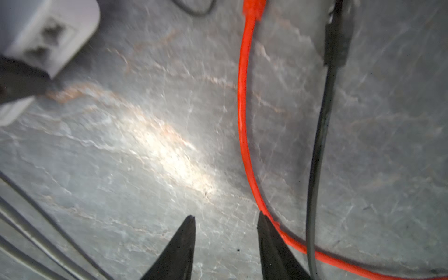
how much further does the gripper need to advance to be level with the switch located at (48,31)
About 4.0cm.

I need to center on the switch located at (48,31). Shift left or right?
The answer is left.

